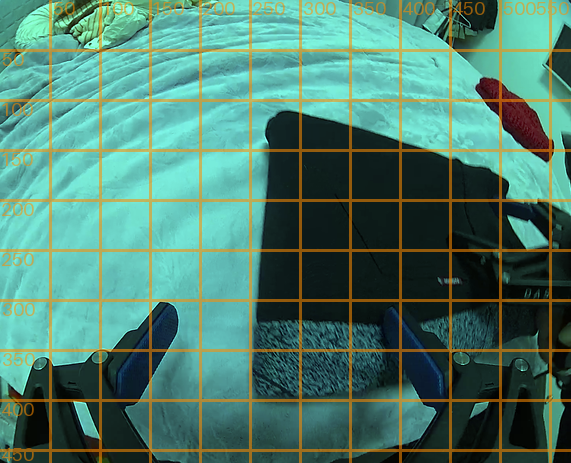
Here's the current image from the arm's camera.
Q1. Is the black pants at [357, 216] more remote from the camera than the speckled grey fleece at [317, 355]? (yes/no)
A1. yes

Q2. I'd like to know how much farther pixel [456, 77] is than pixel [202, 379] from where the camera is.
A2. 31.9 cm

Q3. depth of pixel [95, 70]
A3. 31.5 cm

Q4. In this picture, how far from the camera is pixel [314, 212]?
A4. 15.5 cm

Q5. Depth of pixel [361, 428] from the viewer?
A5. 11.4 cm

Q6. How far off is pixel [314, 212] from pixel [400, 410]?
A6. 14.8 cm

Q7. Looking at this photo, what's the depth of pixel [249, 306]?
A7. 15.1 cm

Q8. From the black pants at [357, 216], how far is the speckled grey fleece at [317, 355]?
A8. 9.1 cm

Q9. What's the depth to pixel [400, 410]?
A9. 11.9 cm

